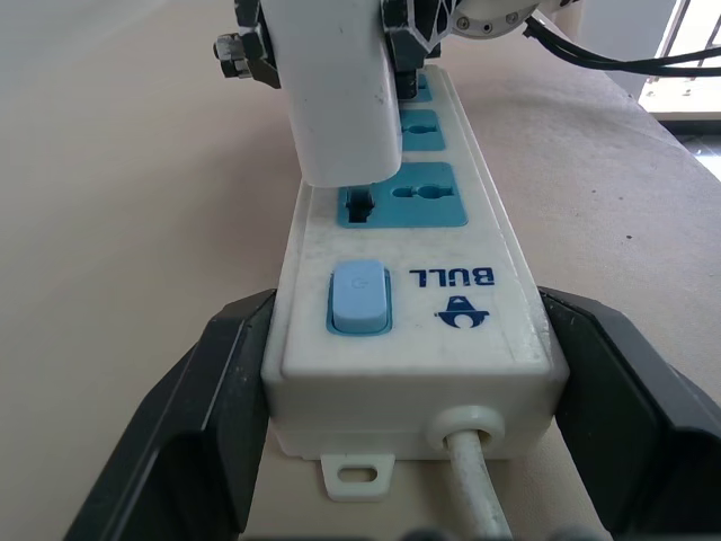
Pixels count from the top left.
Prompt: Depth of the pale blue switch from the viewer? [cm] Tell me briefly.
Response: It's roughly 8.7 centimetres from the lens.

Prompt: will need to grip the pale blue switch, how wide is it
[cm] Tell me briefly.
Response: About 1.2 centimetres across.

